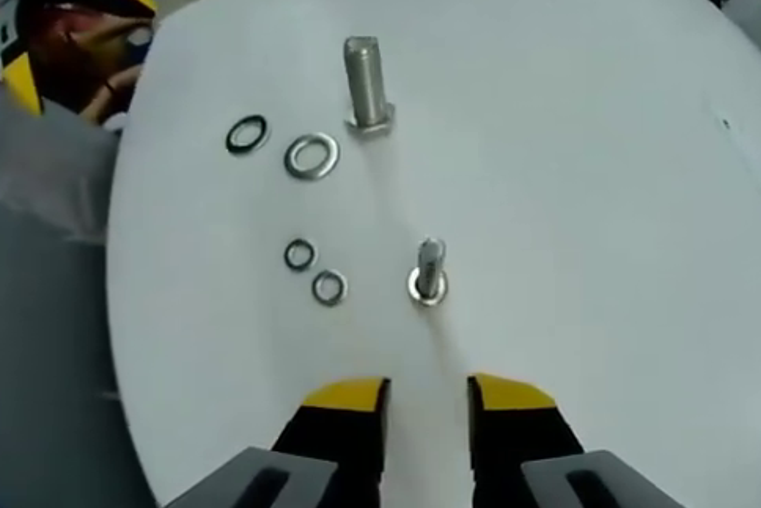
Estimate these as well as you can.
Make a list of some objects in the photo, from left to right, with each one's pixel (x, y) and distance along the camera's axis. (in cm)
metal washer: [316, 173]; 19.5 cm
silver metal bolt: [373, 114]; 19.0 cm
silver metal bolt: [428, 283]; 14.8 cm

